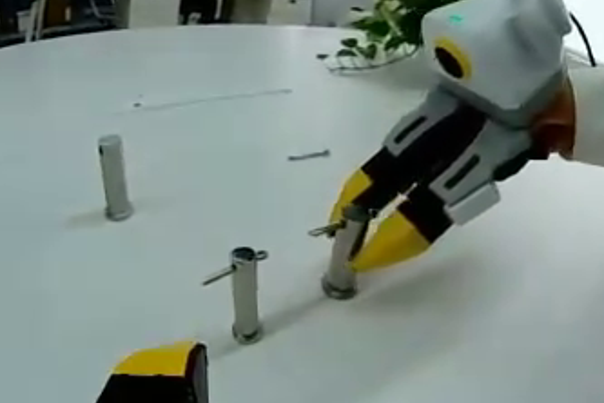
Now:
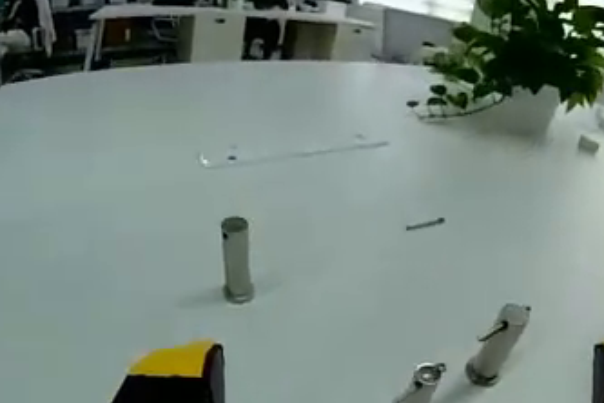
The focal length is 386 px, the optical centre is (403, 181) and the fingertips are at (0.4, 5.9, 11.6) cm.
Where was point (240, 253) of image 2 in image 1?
[117, 171]
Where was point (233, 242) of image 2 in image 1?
[108, 159]
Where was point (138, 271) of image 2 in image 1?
[38, 201]
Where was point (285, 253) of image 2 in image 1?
[169, 180]
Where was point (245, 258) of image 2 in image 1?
[122, 176]
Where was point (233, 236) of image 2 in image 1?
[108, 152]
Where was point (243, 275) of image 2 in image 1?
[122, 193]
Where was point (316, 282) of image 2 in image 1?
[192, 203]
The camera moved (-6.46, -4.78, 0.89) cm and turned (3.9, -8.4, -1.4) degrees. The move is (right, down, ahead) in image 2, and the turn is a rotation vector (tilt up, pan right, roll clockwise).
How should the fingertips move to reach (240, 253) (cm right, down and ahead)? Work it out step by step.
In image 1: (117, 171)
Lens distortion: too large to triangulate
Depth by eye ≈ 24.8 cm
Right of the camera ≈ -11.4 cm
Down from the camera ≈ 5.0 cm
From the fingertips = (right, down, depth) - fingertips = (-11.4, 5.0, 24.8) - (0.4, 5.9, 11.6) = (-11.8, -0.9, 13.2) cm
Between the fingers? no
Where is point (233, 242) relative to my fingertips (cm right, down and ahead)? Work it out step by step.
In image 1: (108, 159)
Lens distortion: too large to triangulate
Depth by eye ≈ 24.1 cm
Right of the camera ≈ -11.6 cm
Down from the camera ≈ 4.1 cm
From the fingertips = (right, down, depth) - fingertips = (-11.6, 4.1, 24.1) - (0.4, 5.9, 11.6) = (-12.0, -1.8, 12.5) cm
Between the fingers? no
